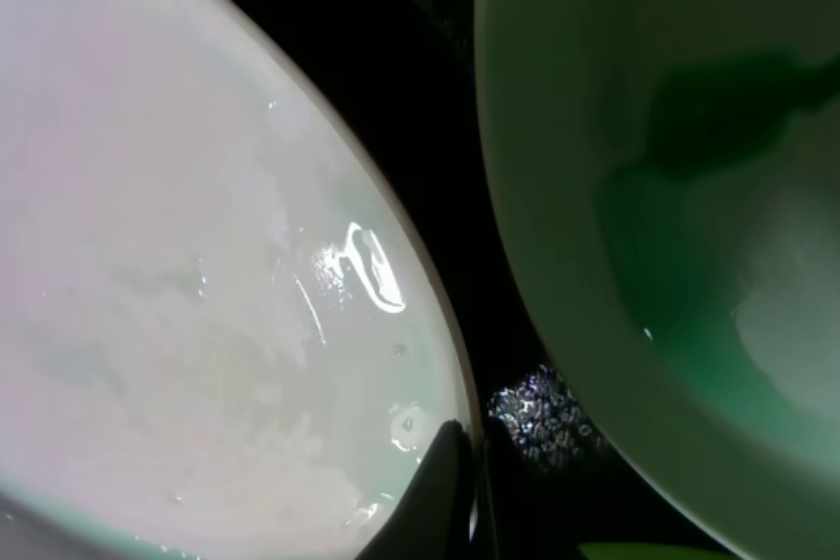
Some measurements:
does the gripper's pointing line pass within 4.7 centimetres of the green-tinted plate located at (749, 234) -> no
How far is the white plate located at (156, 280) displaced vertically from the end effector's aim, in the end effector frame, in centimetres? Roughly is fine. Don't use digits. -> up by three centimetres
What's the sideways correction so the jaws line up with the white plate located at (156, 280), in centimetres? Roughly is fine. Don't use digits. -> left by six centimetres
